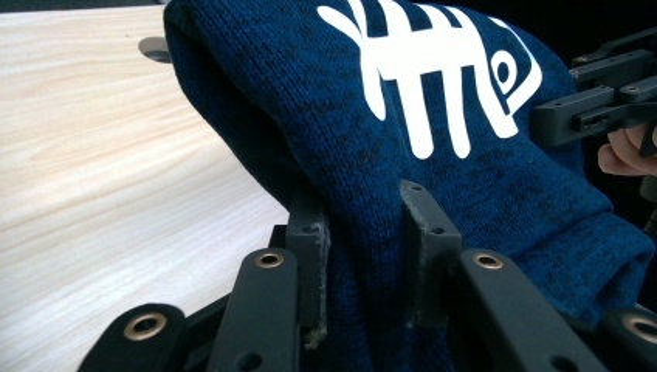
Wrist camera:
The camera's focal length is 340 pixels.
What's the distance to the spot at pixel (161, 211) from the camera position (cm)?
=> 25.8 centimetres or so.
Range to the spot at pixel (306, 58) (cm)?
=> 8.1 centimetres.
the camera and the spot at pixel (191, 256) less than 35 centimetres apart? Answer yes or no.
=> Yes
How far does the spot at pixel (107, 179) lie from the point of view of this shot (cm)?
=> It's about 25.9 centimetres away.
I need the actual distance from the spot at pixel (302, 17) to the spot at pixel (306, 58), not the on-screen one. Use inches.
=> They're about 0.5 inches apart.
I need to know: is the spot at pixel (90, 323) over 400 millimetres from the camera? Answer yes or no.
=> No
